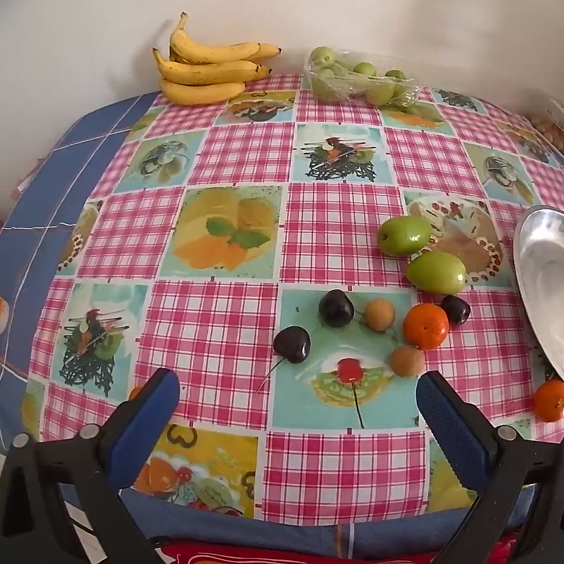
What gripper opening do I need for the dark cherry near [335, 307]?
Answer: 2.5 cm
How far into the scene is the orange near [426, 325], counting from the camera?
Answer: 19.8 cm
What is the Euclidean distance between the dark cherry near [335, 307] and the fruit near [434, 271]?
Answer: 8.7 cm
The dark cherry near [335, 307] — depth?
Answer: 21.4 cm
